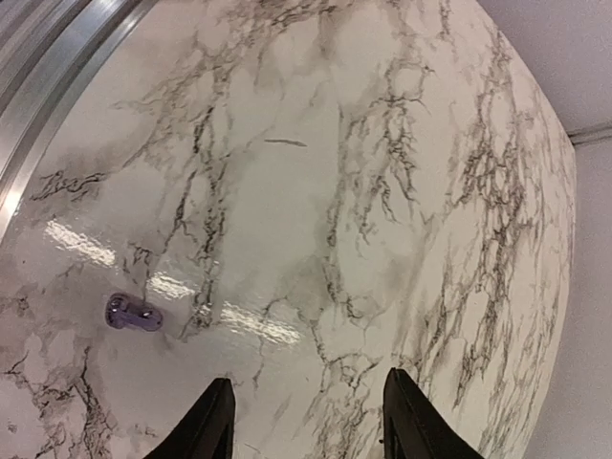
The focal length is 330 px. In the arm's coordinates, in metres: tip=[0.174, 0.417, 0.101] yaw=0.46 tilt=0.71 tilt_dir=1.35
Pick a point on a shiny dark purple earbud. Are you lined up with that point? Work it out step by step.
Shiny dark purple earbud: at (126, 310)
Going straight down, the gripper lands at: (221, 332)
Offset right in the picture ≈ -0.051 m
Offset up in the picture ≈ 0.014 m
Picture right, in the arm's axes = (cos(yaw), sin(yaw)) = (cos(0.46), sin(0.46)) = (0.896, 0.444)
Picture up, in the arm's axes = (-sin(yaw), cos(yaw)) = (-0.444, 0.896)
Move = offset right × picture right + offset up × picture up = -0.051 × (0.896, 0.444) + 0.014 × (-0.444, 0.896) = (-0.052, -0.010) m
Target = tip + move = (0.174, 0.417) + (-0.052, -0.010) = (0.122, 0.407) m
Length of the move = √((-0.052)² + (-0.010)²) = 0.053 m
Lined up (within 0.02 m)? 0.053 ≥ 0.02, so no
